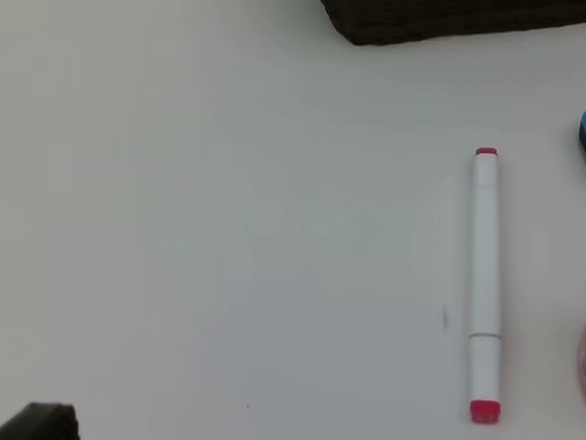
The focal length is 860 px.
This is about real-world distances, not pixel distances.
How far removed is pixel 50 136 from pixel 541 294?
289mm

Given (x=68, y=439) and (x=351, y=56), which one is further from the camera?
(x=351, y=56)

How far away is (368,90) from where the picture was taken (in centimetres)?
50.7

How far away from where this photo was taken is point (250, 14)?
0.559 m

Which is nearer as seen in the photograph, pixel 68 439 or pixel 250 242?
pixel 68 439

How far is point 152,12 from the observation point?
569 mm

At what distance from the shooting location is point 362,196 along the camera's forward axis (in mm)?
457

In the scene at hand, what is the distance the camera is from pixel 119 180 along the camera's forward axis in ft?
1.574

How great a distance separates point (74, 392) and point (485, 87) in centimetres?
28.2

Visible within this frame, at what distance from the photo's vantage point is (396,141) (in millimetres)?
480

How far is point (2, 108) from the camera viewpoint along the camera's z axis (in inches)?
20.63

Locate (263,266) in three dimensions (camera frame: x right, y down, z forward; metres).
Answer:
(-0.015, 0.023, 0.435)

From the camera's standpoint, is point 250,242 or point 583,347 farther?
point 250,242

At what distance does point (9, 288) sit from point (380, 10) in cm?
25.3

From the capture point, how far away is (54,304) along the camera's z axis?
0.432 m

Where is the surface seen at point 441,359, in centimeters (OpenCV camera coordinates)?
(6.8, 6.4, 39.4)

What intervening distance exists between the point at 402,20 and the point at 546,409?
0.243 metres

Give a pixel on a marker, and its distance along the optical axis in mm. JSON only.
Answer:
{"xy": [487, 284], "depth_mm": 404}
